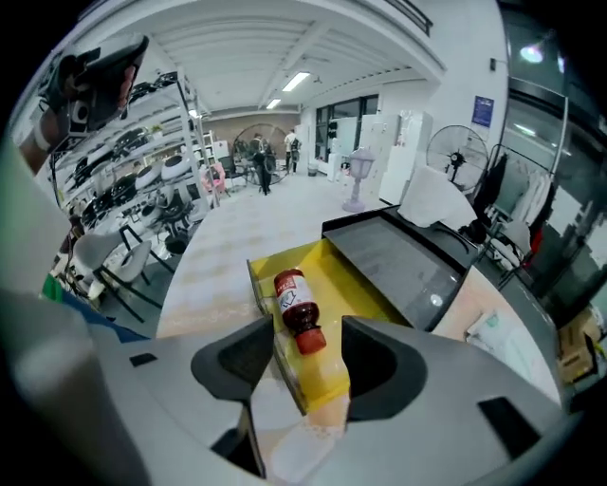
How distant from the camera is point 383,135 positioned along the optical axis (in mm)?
2120

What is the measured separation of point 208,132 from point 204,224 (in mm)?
6217

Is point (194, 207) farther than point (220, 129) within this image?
No

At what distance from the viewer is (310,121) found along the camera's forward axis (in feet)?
15.585

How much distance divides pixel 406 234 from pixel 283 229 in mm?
275

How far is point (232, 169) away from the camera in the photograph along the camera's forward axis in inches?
129.75

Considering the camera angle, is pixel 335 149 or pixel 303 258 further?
pixel 335 149

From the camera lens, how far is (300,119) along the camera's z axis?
487.5 centimetres

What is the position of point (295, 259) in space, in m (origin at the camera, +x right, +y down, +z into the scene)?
(-0.018, 0.023, 0.230)

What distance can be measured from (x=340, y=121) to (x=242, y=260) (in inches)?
219.43

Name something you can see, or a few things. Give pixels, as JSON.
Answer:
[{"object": "small bottle", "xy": [292, 307]}, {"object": "yellow box", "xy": [358, 284]}]

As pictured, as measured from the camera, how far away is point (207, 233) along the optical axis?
1.116 feet

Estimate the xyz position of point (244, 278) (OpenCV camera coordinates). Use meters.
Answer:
(-0.109, 0.057, 0.234)

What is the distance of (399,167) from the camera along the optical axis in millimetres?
2064

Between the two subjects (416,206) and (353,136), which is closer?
(416,206)

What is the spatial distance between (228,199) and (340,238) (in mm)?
3650

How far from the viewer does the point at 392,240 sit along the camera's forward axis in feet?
0.748

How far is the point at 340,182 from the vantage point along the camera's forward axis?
415.0 centimetres
